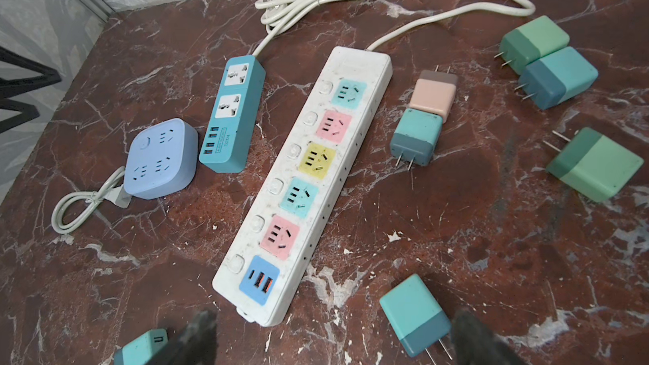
As the camera sees it, on which side, left or right, is the teal plug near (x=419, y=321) free to be touched without a sideways swipe also catching the white power strip? -> right
In which direction, leftward or rightward from the camera, would a sideways sweep of the teal plug bring it into contact with the white power strip? -> leftward
